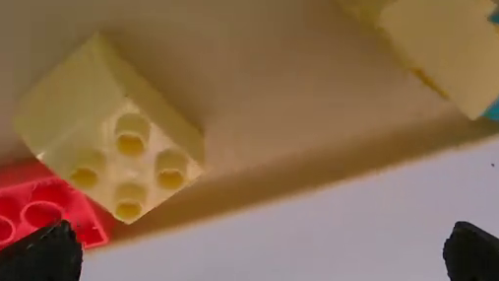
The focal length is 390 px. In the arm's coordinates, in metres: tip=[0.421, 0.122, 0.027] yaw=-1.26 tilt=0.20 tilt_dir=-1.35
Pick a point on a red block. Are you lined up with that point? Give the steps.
Red block: at (8, 220)
Where the gripper would land: (233, 142)
Error right in the image ~ -0.074 m
Error up in the image ~ -0.013 m
Image right, in the arm's axes = (cos(yaw), sin(yaw)) = (cos(-1.26), sin(-1.26)) = (0.306, -0.952)
Image up, in the arm's axes = (-sin(yaw), cos(yaw)) = (0.952, 0.306)
Move = error right * image right + error up * image up = -0.074 * (0.306, -0.952) + (-0.013) * (0.952, 0.306) = (-0.035, 0.066) m
Goal = tip + move = (0.421, 0.122) + (-0.035, 0.066) = (0.386, 0.188) m
Distance to move = sqrt((-0.035)**2 + 0.066**2) = 0.075 m
Lined up (within 0.02 m)? 0.075 >= 0.02, so no
